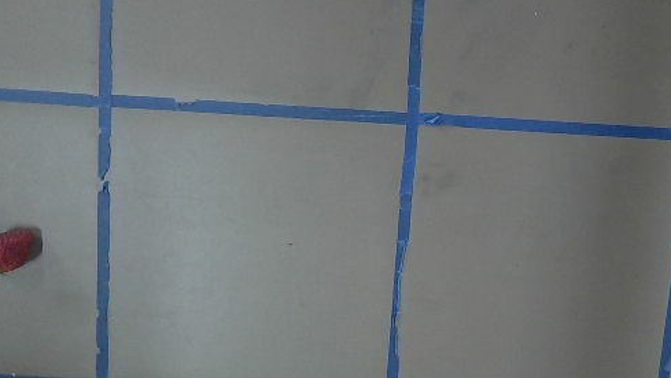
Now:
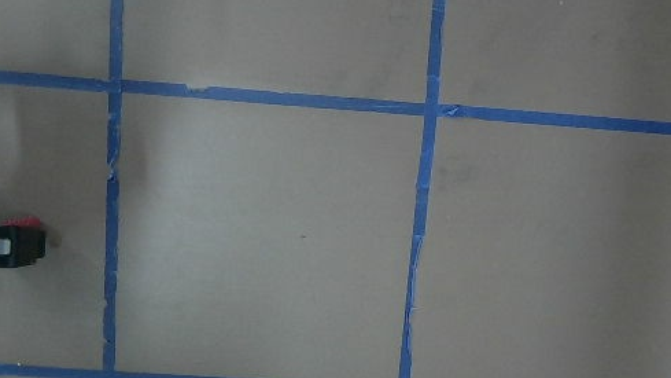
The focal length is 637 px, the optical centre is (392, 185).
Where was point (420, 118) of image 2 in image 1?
[402, 127]
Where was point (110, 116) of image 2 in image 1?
[100, 130]
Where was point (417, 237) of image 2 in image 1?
[402, 242]
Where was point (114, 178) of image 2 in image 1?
[105, 190]
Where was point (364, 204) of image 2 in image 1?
[349, 211]
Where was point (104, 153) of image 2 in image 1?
[95, 166]
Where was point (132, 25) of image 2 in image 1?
[121, 42]
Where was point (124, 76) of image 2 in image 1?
[113, 91]
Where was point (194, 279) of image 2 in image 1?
[184, 288]
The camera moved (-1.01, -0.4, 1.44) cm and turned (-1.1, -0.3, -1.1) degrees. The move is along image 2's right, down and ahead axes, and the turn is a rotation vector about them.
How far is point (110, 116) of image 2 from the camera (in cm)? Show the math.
Same point in image 1: (100, 130)
Lens distortion: small
Corrected for the turn = (100, 130) rotated by (1.1, 0.3, 1.1) degrees = (105, 112)
Parallax in x = 105 - 110 = -5 px, too small to triangulate
Depth by eye: about 49.1 cm
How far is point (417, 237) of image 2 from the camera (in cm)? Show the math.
Same point in image 1: (402, 242)
Lens distortion: small
Corrected for the turn = (402, 242) rotated by (1.1, 0.3, 1.1) degrees = (404, 230)
Parallax in x = 404 - 417 = -13 px
Pixels from centre = 404 - 392 = 12 px
Depth = (focal length * move right - pixels from centre * move ahead) / parallax = (637 * (-1.01) - 12 * 1.44) / (-13) = (-643.37 - 17.28) / (-13) = -660.65 / (-13) = 50.8 cm
